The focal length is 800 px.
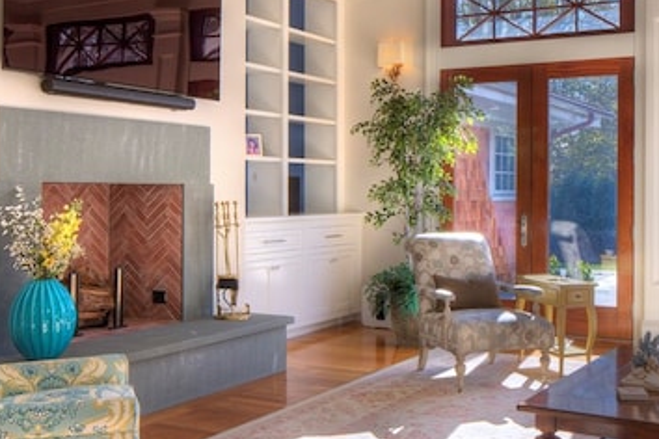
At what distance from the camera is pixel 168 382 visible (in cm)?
446

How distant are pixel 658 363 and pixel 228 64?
361 centimetres

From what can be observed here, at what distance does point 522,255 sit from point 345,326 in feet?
5.22

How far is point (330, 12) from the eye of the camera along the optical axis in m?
6.99

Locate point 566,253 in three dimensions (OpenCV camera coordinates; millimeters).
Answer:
(1840, 272, 6096)

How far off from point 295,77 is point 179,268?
2020 mm

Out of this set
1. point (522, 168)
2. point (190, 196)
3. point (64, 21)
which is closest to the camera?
point (64, 21)

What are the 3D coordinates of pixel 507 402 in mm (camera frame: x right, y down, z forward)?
(964, 993, 4337)

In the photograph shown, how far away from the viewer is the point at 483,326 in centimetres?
461

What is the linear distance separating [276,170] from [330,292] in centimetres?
109

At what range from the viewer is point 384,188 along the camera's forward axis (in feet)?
20.2

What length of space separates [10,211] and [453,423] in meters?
2.43

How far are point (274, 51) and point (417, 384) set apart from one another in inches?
118

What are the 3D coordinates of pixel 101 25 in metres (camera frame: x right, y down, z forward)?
(-1.25, -1.08, 4.60)

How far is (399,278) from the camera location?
6029 millimetres

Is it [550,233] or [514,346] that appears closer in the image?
[514,346]

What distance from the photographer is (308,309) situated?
21.1 ft

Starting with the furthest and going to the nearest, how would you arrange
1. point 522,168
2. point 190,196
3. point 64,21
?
point 522,168, point 190,196, point 64,21

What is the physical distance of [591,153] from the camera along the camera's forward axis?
19.6 ft

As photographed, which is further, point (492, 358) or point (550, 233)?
point (550, 233)

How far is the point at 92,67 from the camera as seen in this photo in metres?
4.56

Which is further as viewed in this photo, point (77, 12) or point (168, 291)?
point (168, 291)

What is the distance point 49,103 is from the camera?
4.49 metres
